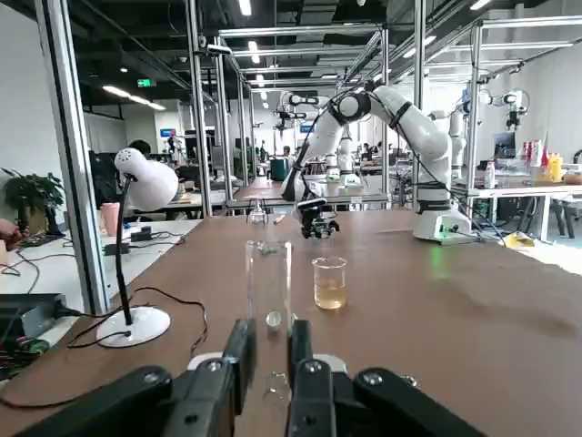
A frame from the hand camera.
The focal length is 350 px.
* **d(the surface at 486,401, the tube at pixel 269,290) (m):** 0.474
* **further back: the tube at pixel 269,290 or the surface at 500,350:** surface at 500,350
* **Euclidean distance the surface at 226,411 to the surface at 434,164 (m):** 1.255
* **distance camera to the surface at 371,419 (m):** 0.098
